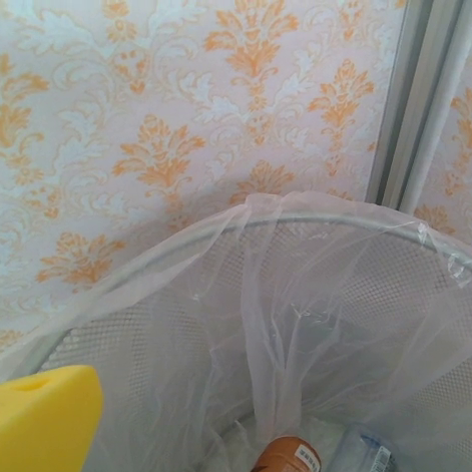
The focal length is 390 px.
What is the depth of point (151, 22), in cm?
19.5
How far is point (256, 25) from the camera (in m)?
0.225
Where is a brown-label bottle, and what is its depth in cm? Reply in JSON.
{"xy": [285, 460], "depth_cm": 33.6}
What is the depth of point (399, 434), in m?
0.315
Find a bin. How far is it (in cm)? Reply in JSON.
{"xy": [391, 300], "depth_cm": 25.4}
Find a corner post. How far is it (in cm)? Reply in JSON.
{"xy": [426, 101], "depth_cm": 30.4}
